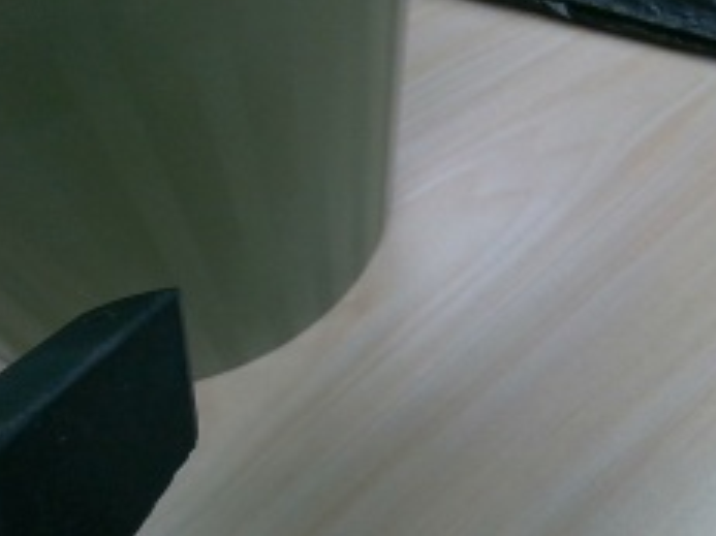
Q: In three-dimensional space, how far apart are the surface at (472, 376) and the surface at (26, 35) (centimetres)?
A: 15.5cm.
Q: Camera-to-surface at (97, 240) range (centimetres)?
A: 15.6cm.
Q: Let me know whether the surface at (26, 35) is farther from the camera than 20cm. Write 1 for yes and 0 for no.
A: 0
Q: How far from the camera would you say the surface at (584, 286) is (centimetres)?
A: 23.3cm.
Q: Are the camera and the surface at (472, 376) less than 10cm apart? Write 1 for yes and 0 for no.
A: 0
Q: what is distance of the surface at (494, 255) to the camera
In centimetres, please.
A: 24.4cm.
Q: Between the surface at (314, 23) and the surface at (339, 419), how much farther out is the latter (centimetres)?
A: 7.4cm.
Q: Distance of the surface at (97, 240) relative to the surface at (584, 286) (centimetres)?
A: 15.8cm.
